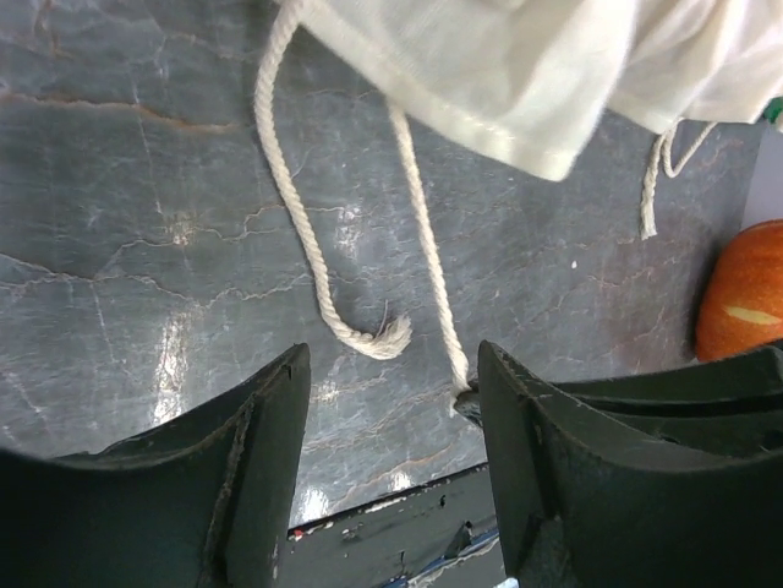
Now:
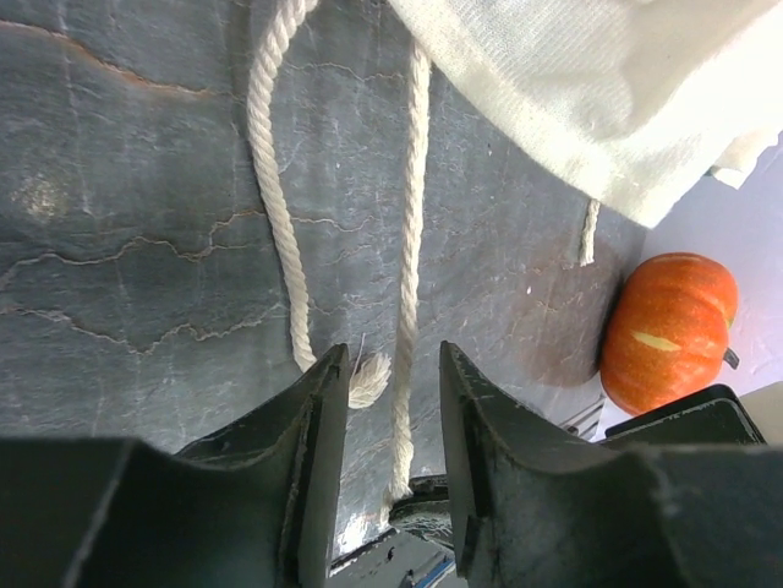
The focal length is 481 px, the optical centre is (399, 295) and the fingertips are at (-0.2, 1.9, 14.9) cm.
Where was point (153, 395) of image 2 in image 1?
[214, 337]
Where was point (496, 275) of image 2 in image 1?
[528, 250]
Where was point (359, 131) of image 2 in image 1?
[359, 137]
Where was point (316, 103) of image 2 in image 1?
[318, 121]
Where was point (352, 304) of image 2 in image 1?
[372, 275]
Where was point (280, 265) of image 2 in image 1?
[302, 244]
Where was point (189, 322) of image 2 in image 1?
[235, 286]
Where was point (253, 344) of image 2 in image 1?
[287, 305]
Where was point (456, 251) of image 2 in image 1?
[476, 229]
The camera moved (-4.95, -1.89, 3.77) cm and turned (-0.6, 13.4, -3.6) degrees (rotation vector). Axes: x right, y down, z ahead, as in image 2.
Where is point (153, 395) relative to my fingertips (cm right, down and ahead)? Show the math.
Match in image 1: (214, 337)
Lens distortion: small
Corrected for the turn = (214, 337) rotated by (0.6, -13.4, 3.6) degrees = (67, 320)
Disparity in x = 67 - 153 = -86 px
Pixels from centre = 67 - 399 = -332 px
Depth = (focal length * move right - pixels from centre * move ahead) / disparity = (481 * (-4.95) - (-332) * 3.77) / (-86) = (-2380.95 - (-1251.64)) / (-86) = -1129.31 / (-86) = 13.1 cm
Right of the camera = (x - centre x) * depth / focal length = (153 - 399) * 13.1 / 481 = -6.7 cm
Down from the camera = (y - centre y) * depth / focal length = (395 - 295) * 13.1 / 481 = 2.7 cm
From the fingertips = (right, down, depth) - fingertips = (-6.7, 2.7, 13.1) - (-0.2, 1.9, 14.9) = (-6.5, 0.8, -1.8) cm
Between the fingers? no
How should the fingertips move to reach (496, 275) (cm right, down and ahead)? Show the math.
Match in image 1: (528, 250)
Lens distortion: small
Corrected for the turn = (528, 250) rotated by (0.6, -13.4, 3.6) degrees = (415, 251)
Disparity in x = 415 - 496 = -81 px
Pixels from centre = 415 - 399 = 16 px
Depth = (focal length * move right - pixels from centre * move ahead) / disparity = (481 * (-4.95) - 16 * 3.77) / (-81) = (-2380.95 - 60.32) / (-81) = -2441.27 / (-81) = 30.1 cm
Right of the camera = (x - centre x) * depth / focal length = (496 - 399) * 30.1 / 481 = 6.1 cm
Down from the camera = (y - centre y) * depth / focal length = (275 - 295) * 30.1 / 481 = -1.3 cm
From the fingertips = (right, down, depth) - fingertips = (6.1, -1.3, 30.1) - (-0.2, 1.9, 14.9) = (6.3, -3.2, 15.2) cm
Between the fingers? no
